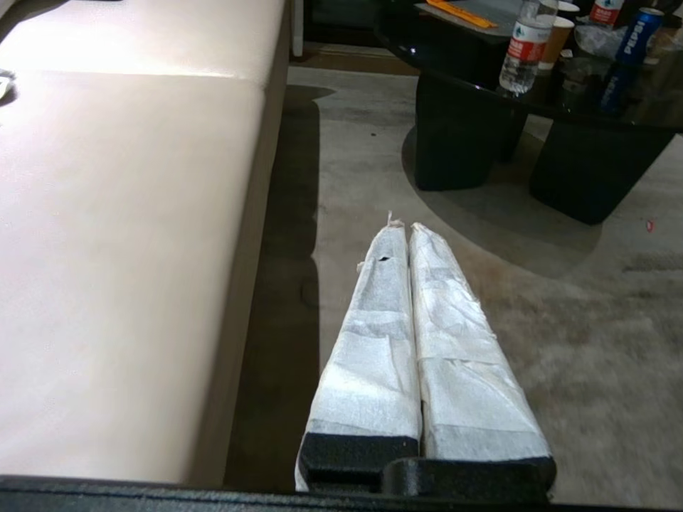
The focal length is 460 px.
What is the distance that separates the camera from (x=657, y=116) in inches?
33.74

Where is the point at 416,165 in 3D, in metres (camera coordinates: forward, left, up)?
(1.306, -0.213, 0.256)

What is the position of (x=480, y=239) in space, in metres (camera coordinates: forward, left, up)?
(1.216, -0.370, 0.044)

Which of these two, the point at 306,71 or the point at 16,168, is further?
the point at 306,71

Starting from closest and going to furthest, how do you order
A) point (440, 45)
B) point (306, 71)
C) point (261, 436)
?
point (261, 436) → point (440, 45) → point (306, 71)

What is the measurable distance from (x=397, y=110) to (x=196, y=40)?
97.2 centimetres

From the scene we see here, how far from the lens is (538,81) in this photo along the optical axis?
93.6 cm

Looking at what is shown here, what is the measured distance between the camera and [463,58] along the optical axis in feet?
3.296

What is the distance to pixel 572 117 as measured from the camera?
828mm

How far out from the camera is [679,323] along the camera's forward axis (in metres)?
1.041

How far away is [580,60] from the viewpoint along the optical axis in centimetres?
106.3

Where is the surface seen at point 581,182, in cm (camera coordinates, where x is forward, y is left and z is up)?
(123.7, -65.8, 20.2)

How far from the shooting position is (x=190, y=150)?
0.615 meters

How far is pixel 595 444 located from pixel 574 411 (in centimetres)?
6.8

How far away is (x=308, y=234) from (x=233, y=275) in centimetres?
69.1

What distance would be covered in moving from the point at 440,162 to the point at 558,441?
0.772 metres

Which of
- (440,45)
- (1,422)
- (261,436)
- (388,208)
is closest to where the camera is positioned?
(1,422)

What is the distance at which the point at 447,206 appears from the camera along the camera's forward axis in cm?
131.6

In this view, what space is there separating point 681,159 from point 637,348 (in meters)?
1.095

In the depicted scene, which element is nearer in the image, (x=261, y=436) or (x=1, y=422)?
(x=1, y=422)

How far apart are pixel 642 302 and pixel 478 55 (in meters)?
0.706

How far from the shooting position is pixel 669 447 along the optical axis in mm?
805

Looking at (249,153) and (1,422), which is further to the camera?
(249,153)
